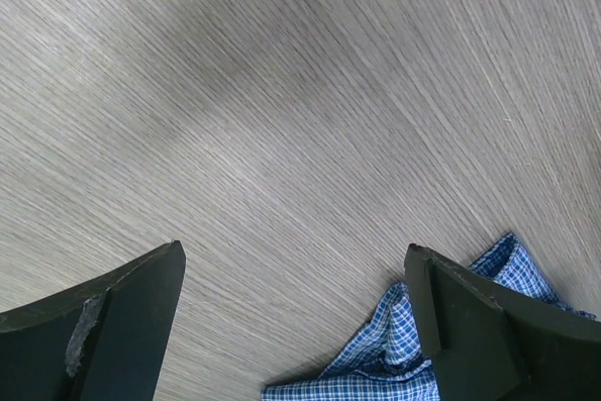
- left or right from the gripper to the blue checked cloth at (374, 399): right
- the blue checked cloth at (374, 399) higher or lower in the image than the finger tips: lower
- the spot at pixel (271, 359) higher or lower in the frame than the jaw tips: lower
